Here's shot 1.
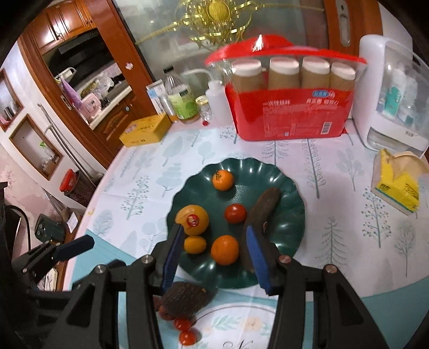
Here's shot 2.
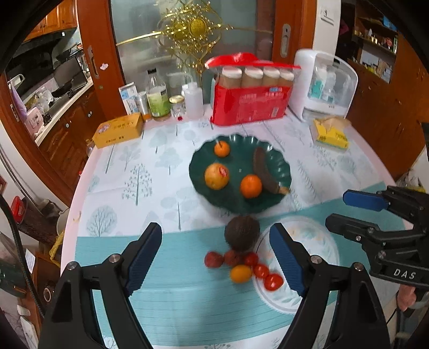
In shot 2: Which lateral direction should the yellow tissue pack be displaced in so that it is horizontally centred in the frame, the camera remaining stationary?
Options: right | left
left
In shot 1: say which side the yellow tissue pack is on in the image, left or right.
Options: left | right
left
